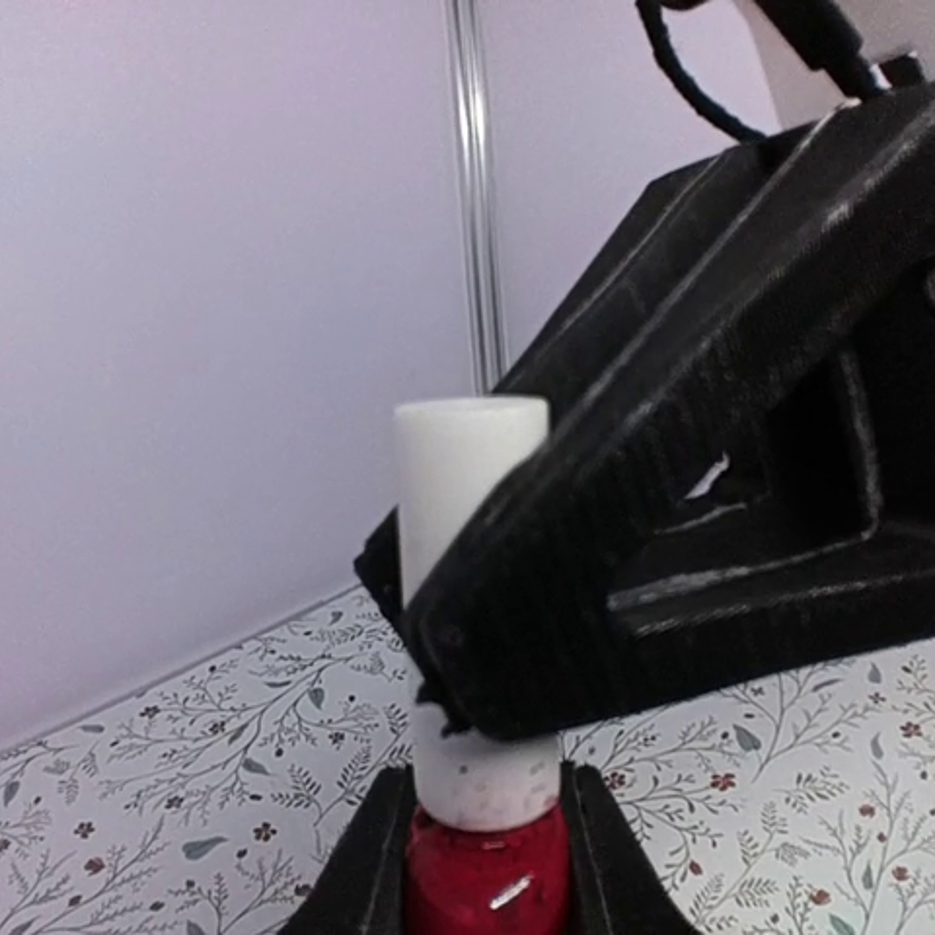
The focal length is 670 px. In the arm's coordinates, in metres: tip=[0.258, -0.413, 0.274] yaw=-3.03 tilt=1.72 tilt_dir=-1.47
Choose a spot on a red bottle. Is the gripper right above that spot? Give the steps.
Red bottle: at (487, 881)
Spot straight below the gripper: below the picture
Offset right in the picture: about 0.001 m
Offset up in the picture: about -0.028 m (measured in the arm's xy plane; from this camera angle, the point appears above the landing spot)
Picture right, in the arm's axes = (cos(yaw), sin(yaw)) = (cos(-3.03), sin(-3.03)) = (-0.994, -0.111)
Picture up, in the arm's axes = (-sin(yaw), cos(yaw)) = (0.111, -0.994)
Move = offset right * picture right + offset up * picture up = 0.001 * (-0.994, -0.111) + (-0.028) * (0.111, -0.994) = (-0.004, 0.028) m
Target = tip + move = (0.258, -0.413) + (-0.004, 0.028) = (0.254, -0.385) m
Distance to move = sqrt((-0.004)^2 + 0.028^2) = 0.028 m
Lined up (within 0.02 m)? 0.028 >= 0.02, so no
